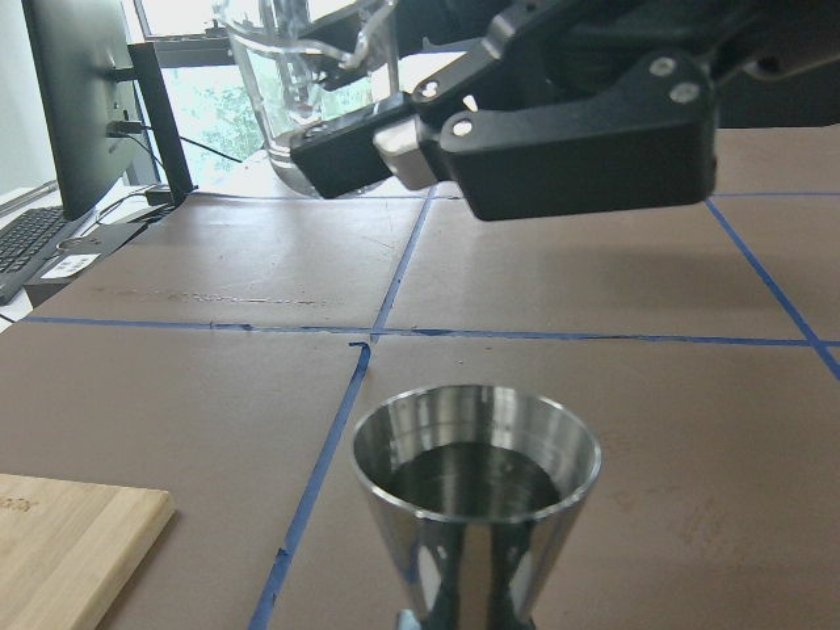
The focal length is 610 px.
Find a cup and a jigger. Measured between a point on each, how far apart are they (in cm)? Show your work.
Cup: at (316, 59), depth ≈ 17.7 cm
Jigger: at (477, 488), depth ≈ 18.2 cm
Difference across the image ≈ 13.4 cm
Depth difference = 18.2 − 17.7 = 0.5 cm
Distance = √(difference across the image² + depth difference²) = √(13.4² + 0.5²) = 13.4 cm
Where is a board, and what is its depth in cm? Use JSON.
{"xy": [74, 538], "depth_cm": 37.0}
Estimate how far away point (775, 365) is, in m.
0.514
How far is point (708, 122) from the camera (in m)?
0.122
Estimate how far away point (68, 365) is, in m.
0.577
